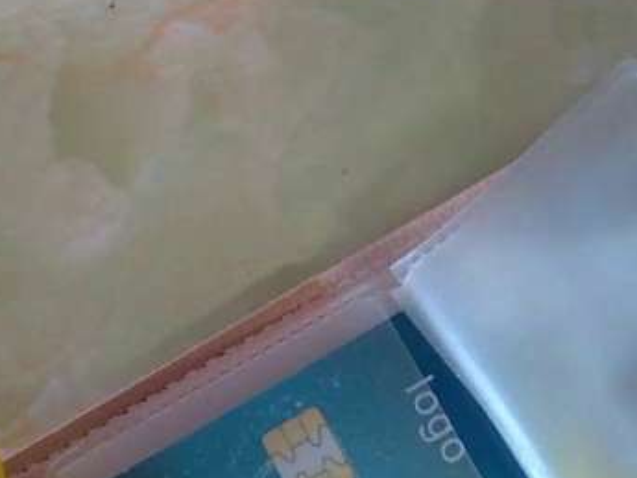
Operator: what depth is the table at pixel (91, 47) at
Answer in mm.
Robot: about 109 millimeters
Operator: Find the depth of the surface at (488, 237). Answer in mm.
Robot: about 103 millimeters
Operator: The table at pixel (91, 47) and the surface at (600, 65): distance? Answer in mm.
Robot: about 80 millimeters
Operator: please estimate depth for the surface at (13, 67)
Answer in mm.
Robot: about 107 millimeters
